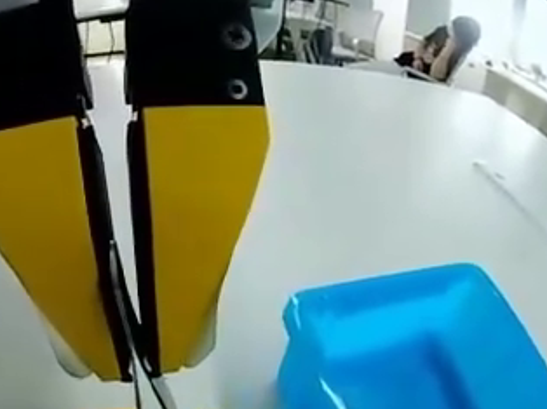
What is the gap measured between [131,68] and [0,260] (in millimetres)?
216

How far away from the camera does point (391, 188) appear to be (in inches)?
13.65

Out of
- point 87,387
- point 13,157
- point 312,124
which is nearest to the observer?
point 13,157

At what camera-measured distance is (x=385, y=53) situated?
356.5 cm

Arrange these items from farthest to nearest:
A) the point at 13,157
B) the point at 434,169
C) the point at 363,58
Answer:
1. the point at 363,58
2. the point at 434,169
3. the point at 13,157

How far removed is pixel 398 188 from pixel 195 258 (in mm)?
325

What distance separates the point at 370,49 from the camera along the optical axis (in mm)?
3305

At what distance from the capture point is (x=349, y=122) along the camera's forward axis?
19.08 inches

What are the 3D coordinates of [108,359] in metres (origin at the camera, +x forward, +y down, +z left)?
(0.053, 0.026, 0.027)

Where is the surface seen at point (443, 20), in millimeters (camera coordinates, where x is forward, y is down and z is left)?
(3494, -2066, -2054)

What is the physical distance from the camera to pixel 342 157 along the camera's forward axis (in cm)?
38.7

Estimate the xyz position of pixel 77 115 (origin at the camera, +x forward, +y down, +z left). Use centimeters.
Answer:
(4.8, -1.4, 2.8)

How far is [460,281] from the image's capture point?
17.9cm

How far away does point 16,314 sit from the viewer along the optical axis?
0.531ft

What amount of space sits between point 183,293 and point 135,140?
26 millimetres

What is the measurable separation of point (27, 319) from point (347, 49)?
3631 millimetres

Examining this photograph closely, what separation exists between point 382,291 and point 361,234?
122 mm

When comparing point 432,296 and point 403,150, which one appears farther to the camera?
point 403,150

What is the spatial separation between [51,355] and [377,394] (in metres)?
0.17

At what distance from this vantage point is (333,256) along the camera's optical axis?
25.0 centimetres

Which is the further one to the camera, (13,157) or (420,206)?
(420,206)

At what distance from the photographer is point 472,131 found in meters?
0.60

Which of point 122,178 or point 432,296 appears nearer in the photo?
point 432,296
